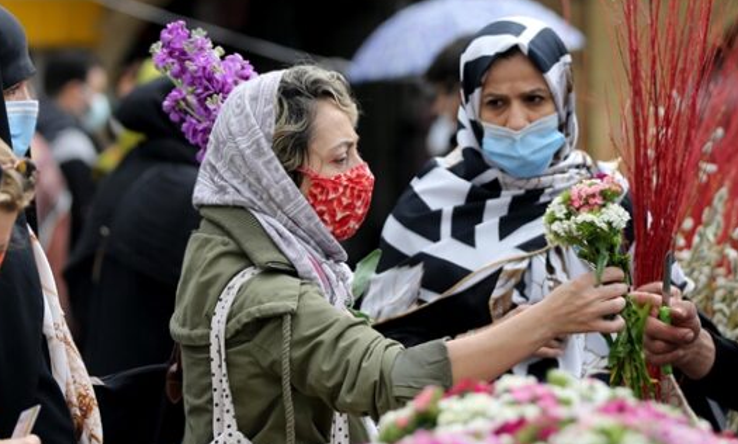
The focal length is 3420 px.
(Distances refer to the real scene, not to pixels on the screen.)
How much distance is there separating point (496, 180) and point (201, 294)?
5.98 ft

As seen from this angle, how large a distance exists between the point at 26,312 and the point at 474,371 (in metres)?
0.86

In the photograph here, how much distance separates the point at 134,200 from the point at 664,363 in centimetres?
355

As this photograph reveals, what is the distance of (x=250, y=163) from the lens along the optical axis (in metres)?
6.35

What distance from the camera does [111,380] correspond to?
737 cm

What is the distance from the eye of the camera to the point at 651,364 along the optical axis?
6.90 m

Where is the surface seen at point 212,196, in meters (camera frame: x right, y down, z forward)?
(-0.29, -0.05, 6.44)

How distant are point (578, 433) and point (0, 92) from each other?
261 cm

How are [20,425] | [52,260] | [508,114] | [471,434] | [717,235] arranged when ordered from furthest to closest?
[52,260] → [717,235] → [508,114] → [20,425] → [471,434]

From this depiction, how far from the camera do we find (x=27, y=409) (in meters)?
6.12

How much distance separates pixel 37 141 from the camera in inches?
598

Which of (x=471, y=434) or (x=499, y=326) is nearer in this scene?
(x=471, y=434)

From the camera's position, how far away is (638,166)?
282 inches

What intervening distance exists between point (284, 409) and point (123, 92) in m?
11.7

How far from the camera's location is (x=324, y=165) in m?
6.50

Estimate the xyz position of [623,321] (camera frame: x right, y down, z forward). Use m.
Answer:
(0.48, 0.19, 6.50)

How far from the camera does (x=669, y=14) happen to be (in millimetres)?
6880

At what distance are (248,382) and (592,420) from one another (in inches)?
77.8

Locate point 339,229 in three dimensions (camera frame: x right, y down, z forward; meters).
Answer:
(-0.06, 0.01, 6.60)

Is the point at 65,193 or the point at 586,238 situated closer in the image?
the point at 586,238

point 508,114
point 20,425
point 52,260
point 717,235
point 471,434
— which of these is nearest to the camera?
point 471,434

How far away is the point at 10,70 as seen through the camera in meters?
6.84

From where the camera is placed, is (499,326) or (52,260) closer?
(499,326)
